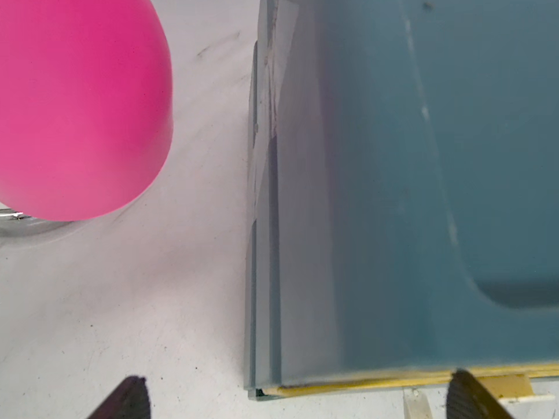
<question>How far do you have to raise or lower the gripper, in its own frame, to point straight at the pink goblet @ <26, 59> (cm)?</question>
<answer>up by 6.8 cm</answer>
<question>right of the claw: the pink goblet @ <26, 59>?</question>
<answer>no</answer>
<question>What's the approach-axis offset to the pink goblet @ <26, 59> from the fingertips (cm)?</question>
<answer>2.8 cm</answer>
